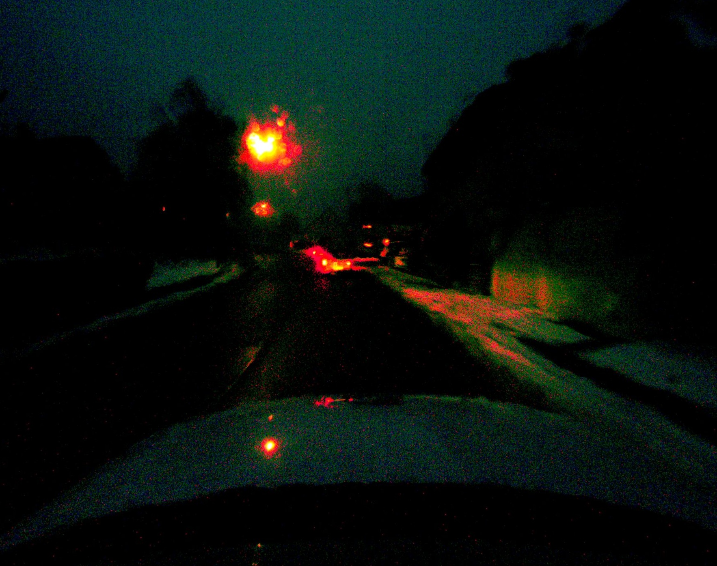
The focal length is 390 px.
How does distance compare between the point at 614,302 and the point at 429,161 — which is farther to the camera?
the point at 429,161

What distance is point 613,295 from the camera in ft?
21.2

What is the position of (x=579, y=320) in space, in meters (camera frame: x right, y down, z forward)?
(4.15, 0.69, 7.41)

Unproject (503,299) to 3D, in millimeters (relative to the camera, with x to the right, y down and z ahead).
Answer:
(3852, 421, 10471)

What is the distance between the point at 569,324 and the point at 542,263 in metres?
1.91

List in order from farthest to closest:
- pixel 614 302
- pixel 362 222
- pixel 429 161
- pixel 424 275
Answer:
pixel 362 222 → pixel 429 161 → pixel 424 275 → pixel 614 302

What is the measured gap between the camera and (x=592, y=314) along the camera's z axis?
7.02m

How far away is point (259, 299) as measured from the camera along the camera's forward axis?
1208 cm

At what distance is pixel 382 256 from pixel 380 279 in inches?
490

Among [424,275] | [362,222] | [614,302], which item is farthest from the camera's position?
[362,222]

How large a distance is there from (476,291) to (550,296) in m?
3.20

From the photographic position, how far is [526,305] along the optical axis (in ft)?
29.6

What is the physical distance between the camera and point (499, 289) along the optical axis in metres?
11.2

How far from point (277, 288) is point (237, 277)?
16.2 ft

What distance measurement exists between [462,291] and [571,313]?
4.85 meters

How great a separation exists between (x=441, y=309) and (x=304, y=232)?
65520 mm

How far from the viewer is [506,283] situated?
10667mm

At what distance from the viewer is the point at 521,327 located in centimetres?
725

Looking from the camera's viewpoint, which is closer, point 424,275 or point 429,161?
point 424,275

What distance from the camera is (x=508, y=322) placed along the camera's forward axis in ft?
25.2

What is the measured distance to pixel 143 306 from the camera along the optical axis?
9436 mm

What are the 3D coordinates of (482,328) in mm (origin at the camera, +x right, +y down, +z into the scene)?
(2220, 799, 7098)
